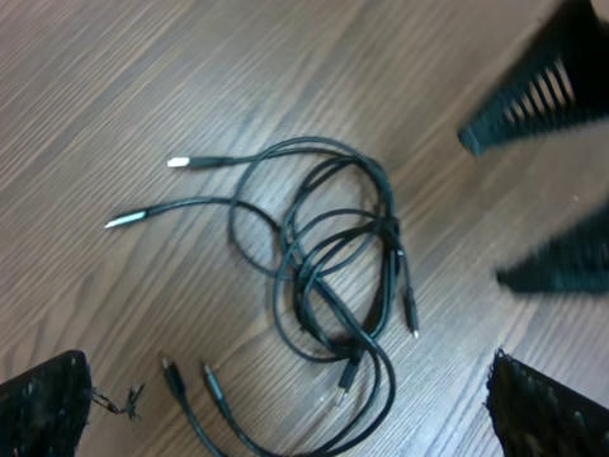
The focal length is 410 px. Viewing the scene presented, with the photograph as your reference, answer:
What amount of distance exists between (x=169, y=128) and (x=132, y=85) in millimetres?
45

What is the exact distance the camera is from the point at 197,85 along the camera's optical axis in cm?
33.4

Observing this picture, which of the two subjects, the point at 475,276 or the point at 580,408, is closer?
the point at 580,408

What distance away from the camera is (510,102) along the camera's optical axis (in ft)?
0.681

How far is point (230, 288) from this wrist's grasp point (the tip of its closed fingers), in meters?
0.241

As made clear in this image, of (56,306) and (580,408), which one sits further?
(56,306)

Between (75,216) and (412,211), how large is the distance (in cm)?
27.3

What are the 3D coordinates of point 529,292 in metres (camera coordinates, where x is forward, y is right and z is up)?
(0.151, 0.082, -0.023)

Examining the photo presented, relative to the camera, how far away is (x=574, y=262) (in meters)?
0.141

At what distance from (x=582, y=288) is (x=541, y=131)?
0.104 meters

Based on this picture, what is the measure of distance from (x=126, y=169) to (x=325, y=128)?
0.165m

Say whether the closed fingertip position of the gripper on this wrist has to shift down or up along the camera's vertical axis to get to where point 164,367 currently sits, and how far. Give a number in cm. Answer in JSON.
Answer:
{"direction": "down", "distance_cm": 7.5}

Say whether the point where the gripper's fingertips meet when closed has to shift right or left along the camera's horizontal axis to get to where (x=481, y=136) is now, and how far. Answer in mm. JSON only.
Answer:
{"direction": "right", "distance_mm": 96}

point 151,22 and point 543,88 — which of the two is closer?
point 543,88

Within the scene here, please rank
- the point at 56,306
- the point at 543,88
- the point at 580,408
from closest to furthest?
1. the point at 580,408
2. the point at 543,88
3. the point at 56,306

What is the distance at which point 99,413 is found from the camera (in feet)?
1.020

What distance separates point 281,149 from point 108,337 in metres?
0.201

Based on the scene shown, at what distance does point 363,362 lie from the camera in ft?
1.121

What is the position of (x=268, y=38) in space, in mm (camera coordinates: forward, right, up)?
(344, -30, 159)

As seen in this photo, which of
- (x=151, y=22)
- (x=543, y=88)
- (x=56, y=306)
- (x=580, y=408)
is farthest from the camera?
(x=151, y=22)

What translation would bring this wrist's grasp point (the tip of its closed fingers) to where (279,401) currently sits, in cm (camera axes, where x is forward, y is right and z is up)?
(23.5, -1.7, -10.5)

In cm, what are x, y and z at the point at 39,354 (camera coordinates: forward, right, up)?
(30.7, -20.2, -9.6)

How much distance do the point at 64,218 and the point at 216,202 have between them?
0.118 metres

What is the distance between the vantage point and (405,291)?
0.349m

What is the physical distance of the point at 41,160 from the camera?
12.37 inches

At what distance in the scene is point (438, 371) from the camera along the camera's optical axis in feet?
1.149

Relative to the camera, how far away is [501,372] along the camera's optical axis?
0.302 feet
